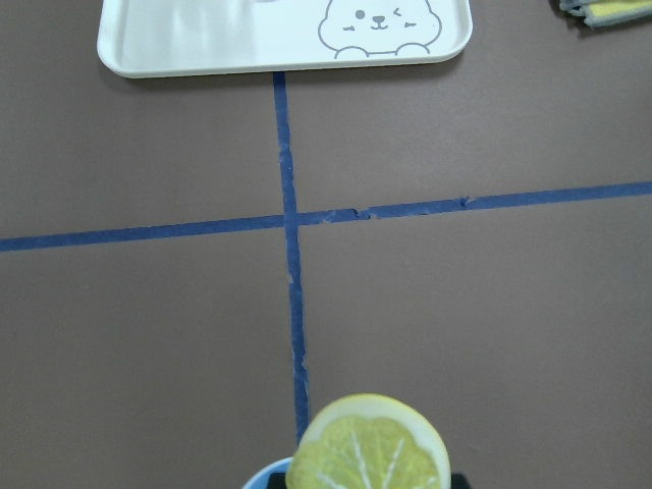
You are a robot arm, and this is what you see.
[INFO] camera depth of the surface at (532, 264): 33.3 centimetres.
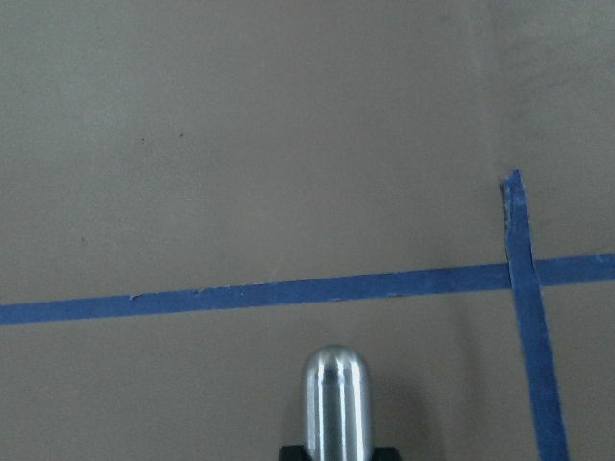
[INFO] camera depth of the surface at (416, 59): 19.8 centimetres.
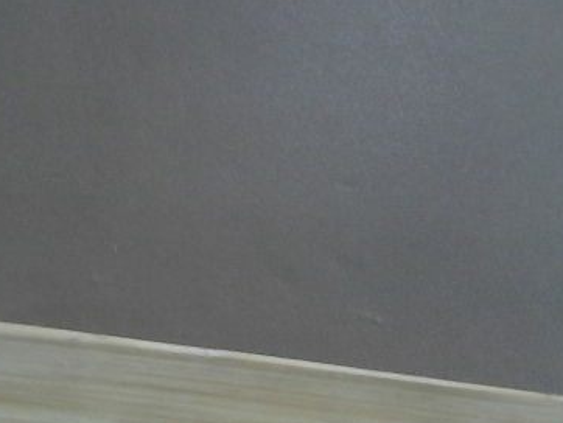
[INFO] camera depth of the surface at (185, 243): 19.8 centimetres.
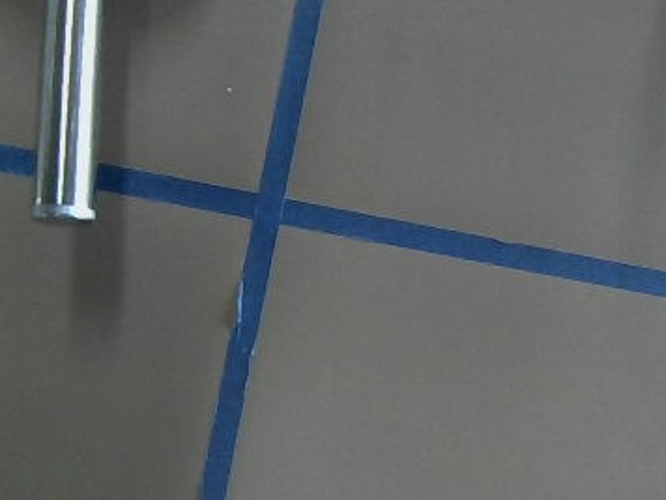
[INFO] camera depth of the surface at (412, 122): 32.6 centimetres.
